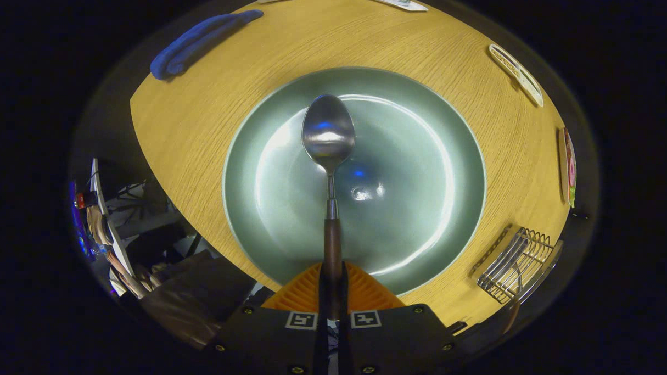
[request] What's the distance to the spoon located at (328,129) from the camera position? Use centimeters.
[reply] About 11.7 centimeters.
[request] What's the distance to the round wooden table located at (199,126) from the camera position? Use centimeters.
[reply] About 14.3 centimeters.
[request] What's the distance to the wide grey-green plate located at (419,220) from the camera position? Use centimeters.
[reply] About 13.9 centimeters.
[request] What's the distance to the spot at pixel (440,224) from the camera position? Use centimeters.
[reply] About 13.5 centimeters.
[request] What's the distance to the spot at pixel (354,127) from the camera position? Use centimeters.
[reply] About 13.5 centimeters.
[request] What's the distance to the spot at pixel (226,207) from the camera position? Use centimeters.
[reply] About 11.5 centimeters.
